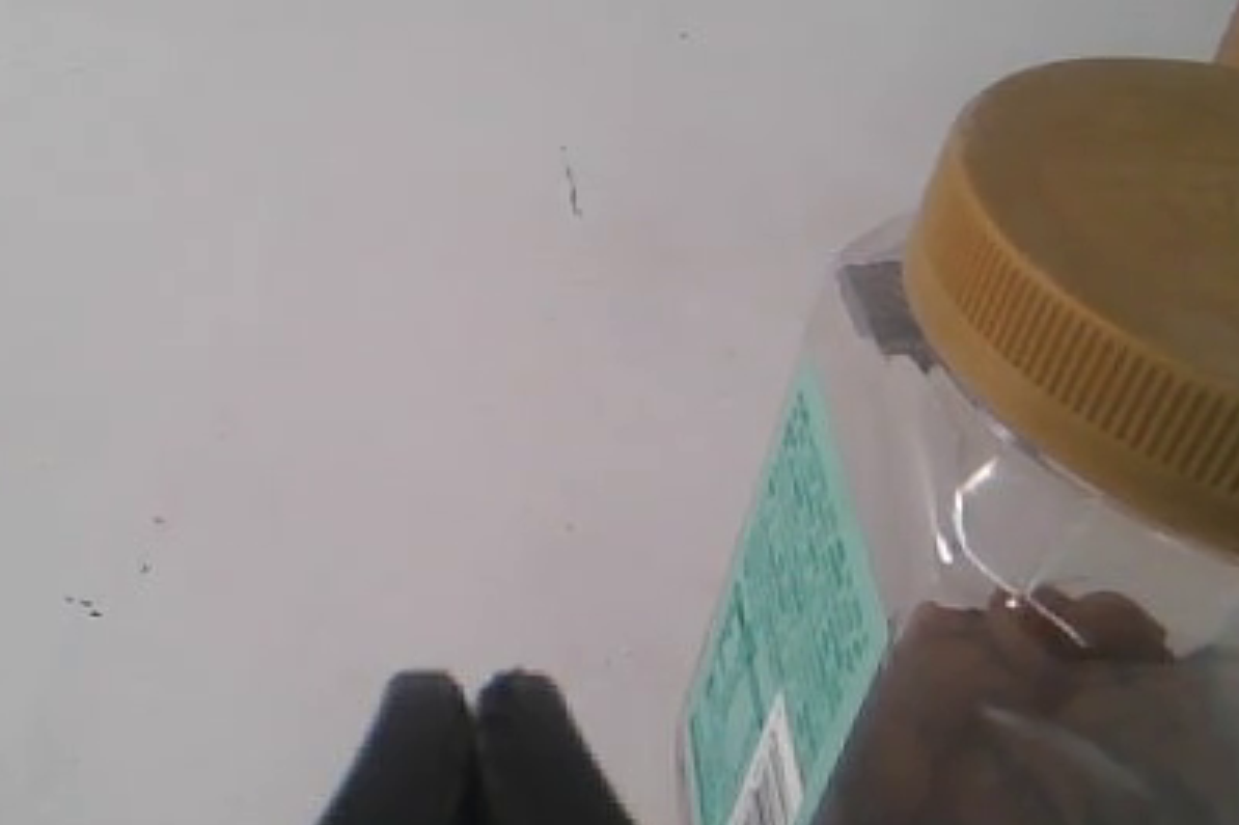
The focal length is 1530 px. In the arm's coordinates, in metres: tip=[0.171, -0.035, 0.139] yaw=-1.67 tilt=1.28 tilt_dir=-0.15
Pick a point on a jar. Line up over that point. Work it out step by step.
Jar: at (1081, 602)
Going straight down, the gripper lands: below the picture
Gap right in the picture ~ 0.075 m
Gap up in the picture ~ 0.052 m
Picture right, in the arm's axes = (cos(yaw), sin(yaw)) = (cos(-1.67), sin(-1.67)) = (-0.099, -0.995)
Picture up, in the arm's axes = (-sin(yaw), cos(yaw)) = (0.995, -0.099)
Move = gap right * picture right + gap up * picture up = 0.075 * (-0.099, -0.995) + 0.052 * (0.995, -0.099) = (0.044, -0.080) m
Target = tip + move = (0.171, -0.035) + (0.044, -0.080) = (0.215, -0.115) m
Distance to move = sqrt(0.044**2 + (-0.080)**2) = 0.091 m
Lined up already (within 0.02 m)? 0.091 >= 0.02, so no
